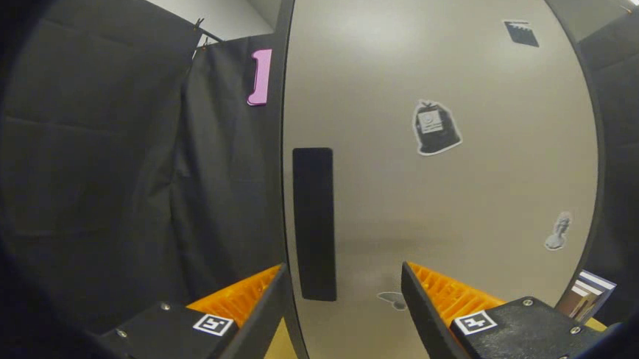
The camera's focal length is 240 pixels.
Calculate the distance from point (214, 302) to the cabinet door located at (442, 168).
Options: 0.182 m | 0.101 m
0.182 m
Which is further off, point (220, 23) or the cabinet door located at (442, 168)?
Options: point (220, 23) | the cabinet door located at (442, 168)
point (220, 23)
Along the viewing direction, how far away is point (506, 193)?
Options: 0.099 m | 0.250 m | 0.062 m | 0.157 m
0.157 m
How distant is point (194, 267) from point (480, 165)?
Options: 2.757 m | 1.700 m | 1.049 m | 0.647 m
1.049 m
